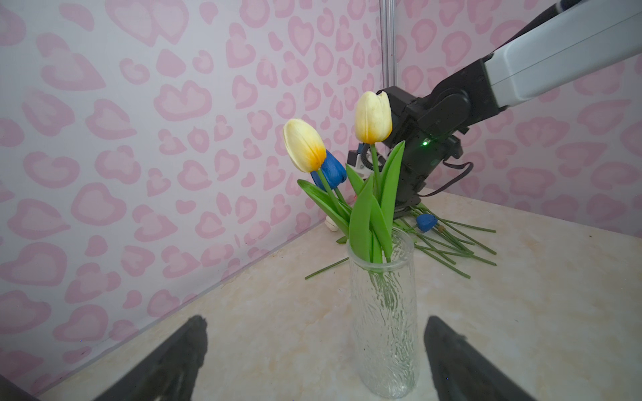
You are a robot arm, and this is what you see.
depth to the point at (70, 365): 42.0 cm
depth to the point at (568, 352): 28.8 cm
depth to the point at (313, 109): 60.7 cm
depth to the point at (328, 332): 37.3 cm
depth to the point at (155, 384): 6.5 cm
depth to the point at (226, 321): 43.0 cm
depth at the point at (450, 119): 25.7 cm
